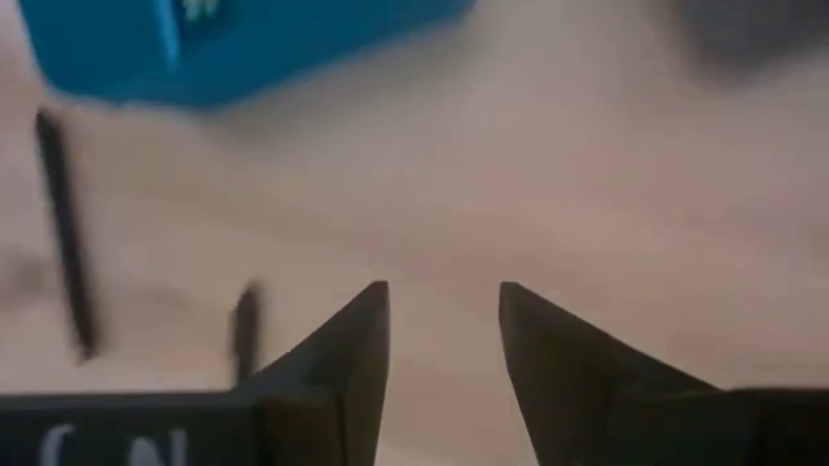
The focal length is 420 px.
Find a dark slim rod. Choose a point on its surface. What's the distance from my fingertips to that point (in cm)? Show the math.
Where the fingertips would meet: at (453, 302), depth ~ 10.9 cm
Dark slim rod: at (47, 130), depth ~ 23.8 cm
Forward = object depth - fingertip depth = 23.8 - 10.9 = 12.9 cm
Right of the fingertips ~ -22.1 cm
Down from the fingertips ~ -7.7 cm
Distance = sqrt(forward**2 + right**2 + down**2) = sqrt(12.9**2 + (-22.1)**2 + (-7.7)**2) = 26.7 cm
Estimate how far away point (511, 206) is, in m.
0.203
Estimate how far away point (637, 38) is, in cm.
18.9
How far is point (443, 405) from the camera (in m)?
0.213
